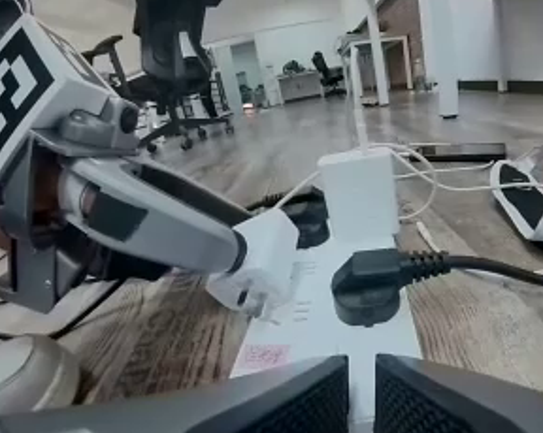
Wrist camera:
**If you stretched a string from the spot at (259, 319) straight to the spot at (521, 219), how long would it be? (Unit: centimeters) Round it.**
Around 23 cm.

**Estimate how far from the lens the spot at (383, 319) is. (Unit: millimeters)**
122 mm from the camera.

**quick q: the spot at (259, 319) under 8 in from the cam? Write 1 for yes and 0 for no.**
1

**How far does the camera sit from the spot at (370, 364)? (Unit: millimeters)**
117 mm from the camera.

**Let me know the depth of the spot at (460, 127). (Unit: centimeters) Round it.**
64 cm, roughly.

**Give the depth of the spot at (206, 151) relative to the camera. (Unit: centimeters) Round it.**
I'd say 131 cm.

